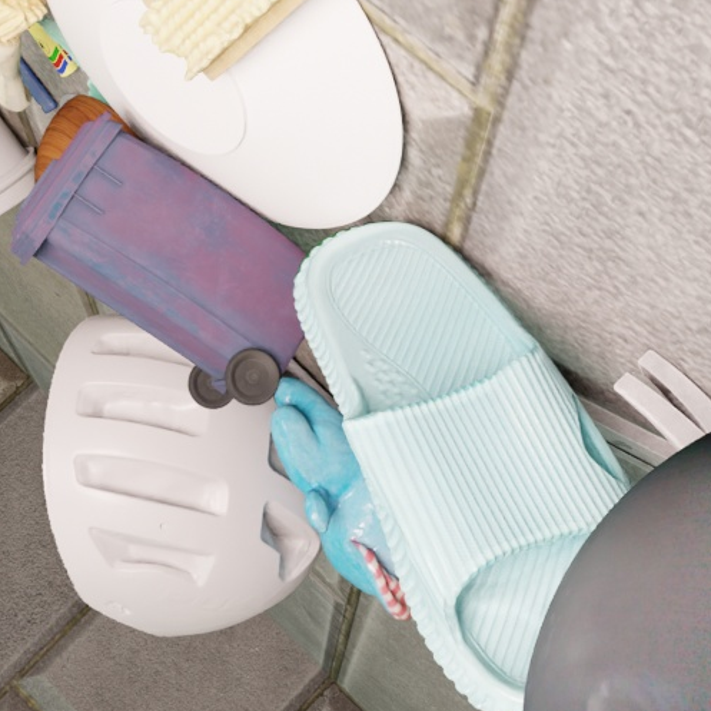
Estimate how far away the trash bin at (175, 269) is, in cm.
71.2
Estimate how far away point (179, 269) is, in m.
1.005
